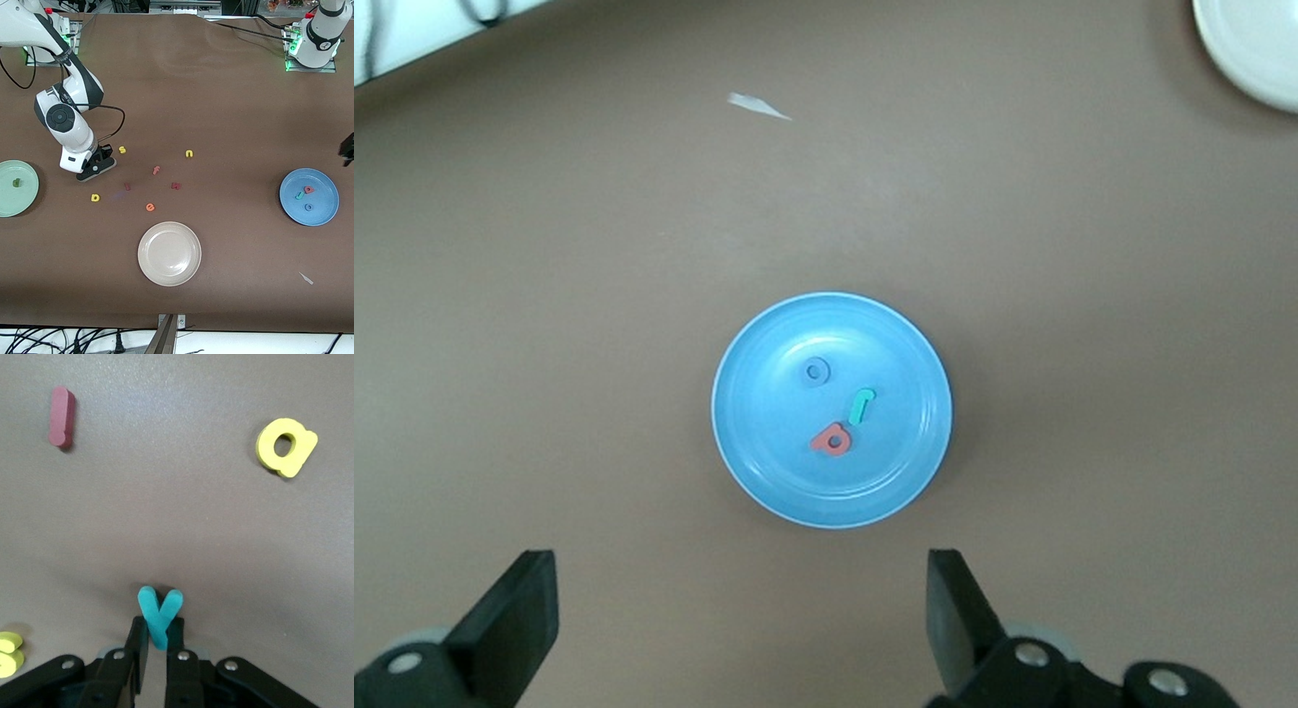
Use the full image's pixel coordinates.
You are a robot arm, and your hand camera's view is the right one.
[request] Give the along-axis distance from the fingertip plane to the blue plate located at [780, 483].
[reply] 0.367 metres
